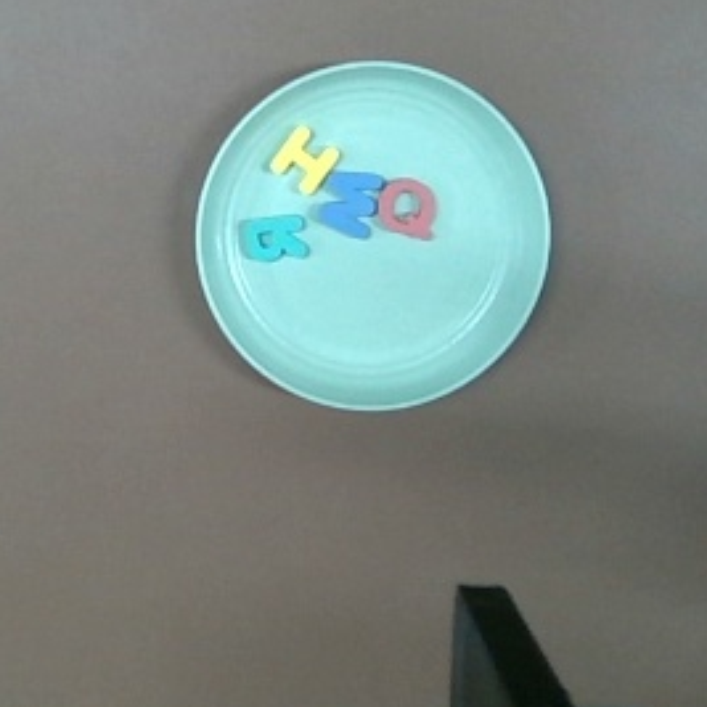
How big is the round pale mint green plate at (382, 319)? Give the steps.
True span ≈ 19.9 cm
Opposite edges: (197, 235), (549, 235)
Span in pixels = 549 - 197 = 352 px
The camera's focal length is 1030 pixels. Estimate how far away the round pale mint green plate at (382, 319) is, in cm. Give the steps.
Distance from the camera = focal length × true span / span in pixels = 1030 × 19.9 / 352 = 58.2 cm
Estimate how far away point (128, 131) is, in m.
0.606
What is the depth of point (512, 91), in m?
0.594
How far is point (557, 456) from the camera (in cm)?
61.9
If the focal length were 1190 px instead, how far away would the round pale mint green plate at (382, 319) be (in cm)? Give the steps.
Distance from the camera = focal length × true span / span in pixels = 1190 × 19.9 / 352 = 67.3 cm
